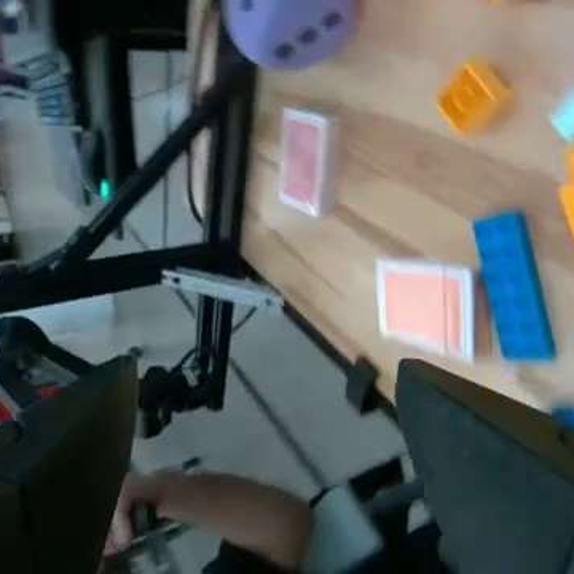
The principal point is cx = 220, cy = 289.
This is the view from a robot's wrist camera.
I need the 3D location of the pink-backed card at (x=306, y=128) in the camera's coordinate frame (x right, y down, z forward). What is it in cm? 8.1, -15.1, 48.4
